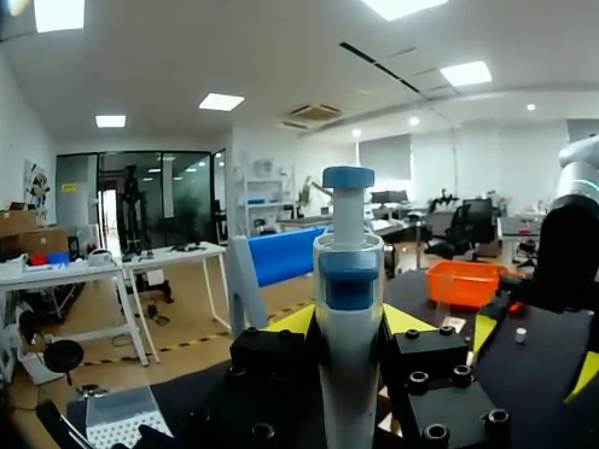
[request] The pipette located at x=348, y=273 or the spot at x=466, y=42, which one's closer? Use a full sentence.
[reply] Looking at the spot at x=466, y=42 and the pipette located at x=348, y=273, what sits nearer the lens is the pipette located at x=348, y=273.
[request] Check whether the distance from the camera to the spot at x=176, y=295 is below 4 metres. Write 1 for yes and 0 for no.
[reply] 1
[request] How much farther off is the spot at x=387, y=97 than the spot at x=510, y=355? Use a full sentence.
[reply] Measured from the camera, the spot at x=387, y=97 sits behind the spot at x=510, y=355 by 3.20 metres.
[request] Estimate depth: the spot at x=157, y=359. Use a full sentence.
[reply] The range from the camera to the spot at x=157, y=359 is 1.49 metres.
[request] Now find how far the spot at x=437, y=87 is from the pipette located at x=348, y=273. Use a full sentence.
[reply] The straight-line distance between the pipette located at x=348, y=273 and the spot at x=437, y=87 is 3.96 metres.
